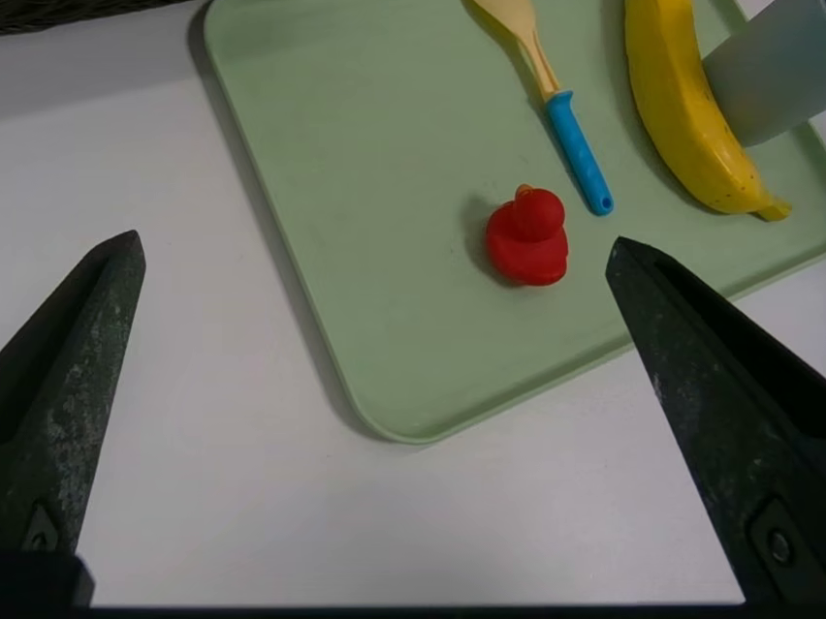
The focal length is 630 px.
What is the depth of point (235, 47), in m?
0.349
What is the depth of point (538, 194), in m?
0.319
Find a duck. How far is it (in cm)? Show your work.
Pixel: (526, 235)
Opposite edges: (526, 186), (526, 285)
Size in the image = 285 - 186 = 99 px
Physical size ~ 5.2 cm
Distance from the camera = focal length * physical size / size in the image = 630 * 5.2 / 99 = 33.1 cm
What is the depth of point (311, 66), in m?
0.357
